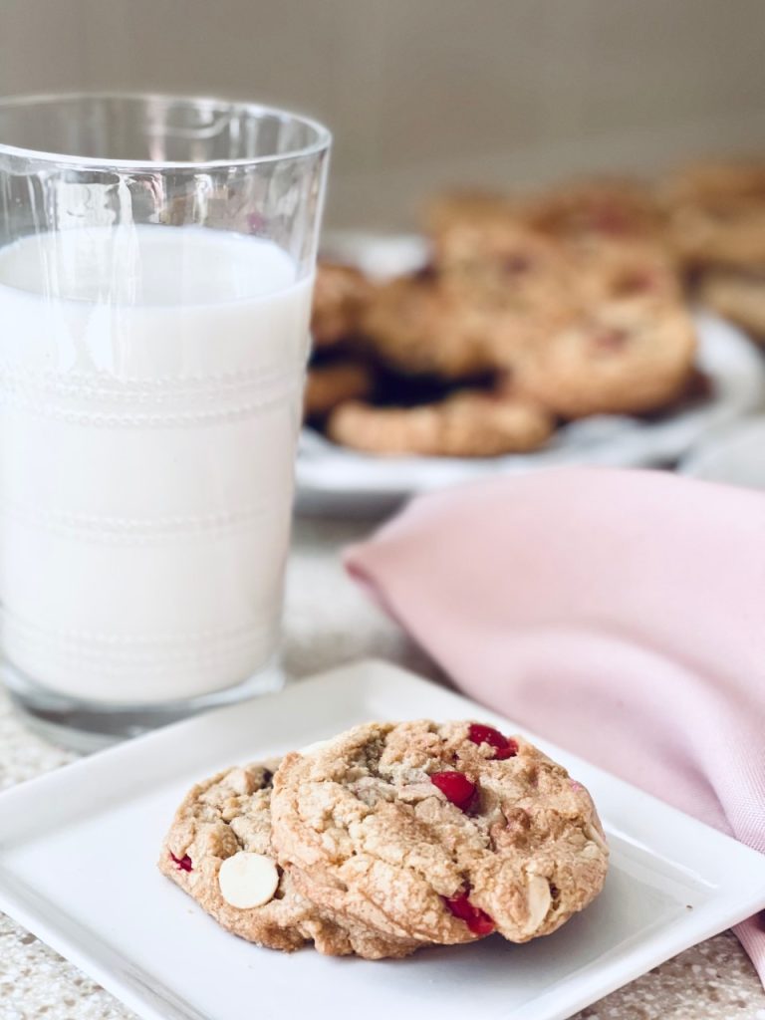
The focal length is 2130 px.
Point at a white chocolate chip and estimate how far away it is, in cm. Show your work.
Position in the image: (248, 880)
Endpoints: (220, 888), (278, 873)
Size in the image = √((278 − 220)² + (888 − 873)²) = 60 px
Real size ≈ 1.2 cm
Distance from the camera = focal length × real size ÷ size in the image = 2130 × 1.2 ÷ 60 = 42.6 cm
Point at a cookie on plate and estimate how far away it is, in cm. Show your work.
Position in the image: (437, 831)
Endpoints: (272, 803), (606, 861)
Size in the image = √((606 − 272)² + (861 − 803)²) = 339 px
Real size ≈ 6.8 cm
Distance from the camera = focal length × real size ÷ size in the image = 2130 × 6.8 ÷ 339 = 42.7 cm
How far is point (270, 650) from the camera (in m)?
0.550
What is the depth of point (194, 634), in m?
0.523
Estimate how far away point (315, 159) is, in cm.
50.5
